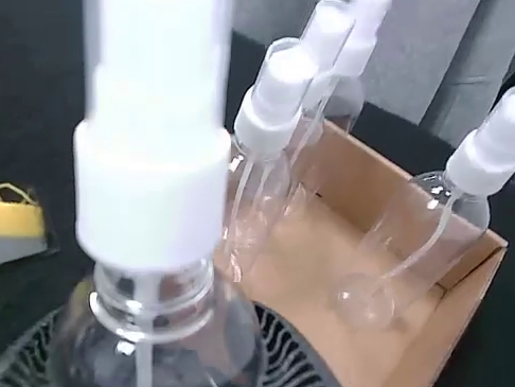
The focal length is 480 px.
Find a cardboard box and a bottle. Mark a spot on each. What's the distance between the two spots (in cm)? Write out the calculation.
Cardboard box: at (389, 369), depth ~ 26.2 cm
Bottle: at (433, 221), depth ~ 22.0 cm
Offset in the image plane ~ 7.9 cm
Depth offset = 26.2 - 22.0 = 4.2 cm
Straight-line distance = sqrt(offset in the image plane**2 + depth offset**2) = sqrt(7.9**2 + 4.2**2) = 8.9 cm
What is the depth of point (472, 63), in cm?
51.6
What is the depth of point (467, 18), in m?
0.48
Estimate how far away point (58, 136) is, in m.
0.34
